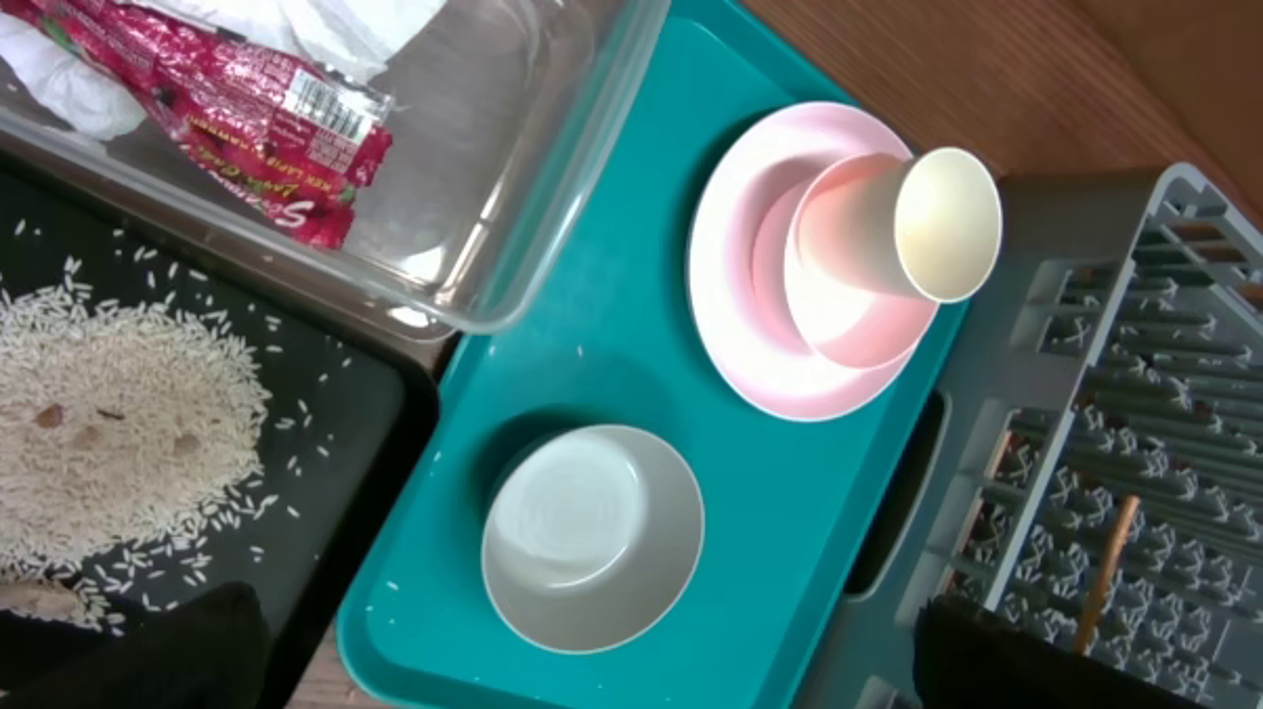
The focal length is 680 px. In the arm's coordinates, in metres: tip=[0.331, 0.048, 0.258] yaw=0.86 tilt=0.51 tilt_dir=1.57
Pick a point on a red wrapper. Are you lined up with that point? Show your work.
Red wrapper: at (282, 133)
Spot straight below the gripper: (381, 381)
Error right in the image ≈ -0.040 m
Error up in the image ≈ 0.104 m
Image right, in the arm's axes = (cos(yaw), sin(yaw)) = (cos(0.86), sin(0.86)) = (0.652, 0.758)
Image up, in the arm's axes = (-sin(yaw), cos(yaw)) = (-0.758, 0.652)
Move = error right · image right + error up · image up = -0.040 · (0.652, 0.758) + 0.104 · (-0.758, 0.652) = (-0.105, 0.037) m
Goal = tip + move = (0.331, 0.048) + (-0.105, 0.037) = (0.226, 0.085) m
Length of the move = √((-0.105)² + 0.037²) = 0.111 m
Lined up (within 0.02 m)? 0.111 ≥ 0.02, so no
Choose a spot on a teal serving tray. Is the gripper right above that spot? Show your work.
Teal serving tray: at (603, 359)
Spot straight below the gripper: (381, 381)
Error right in the image ≈ 0.118 m
Error up in the image ≈ 0.008 m
Image right, in the arm's axes = (cos(yaw), sin(yaw)) = (cos(0.86), sin(0.86)) = (0.652, 0.758)
Image up, in the arm's axes = (-sin(yaw), cos(yaw)) = (-0.758, 0.652)
Move = error right · image right + error up · image up = 0.118 · (0.652, 0.758) + 0.008 · (-0.758, 0.652) = (0.071, 0.095) m
Goal = tip + move = (0.331, 0.048) + (0.071, 0.095) = (0.402, 0.143) m
Length of the move = √(0.071² + 0.095²) = 0.119 m
Lined up (within 0.02 m)? 0.119 ≥ 0.02, so no
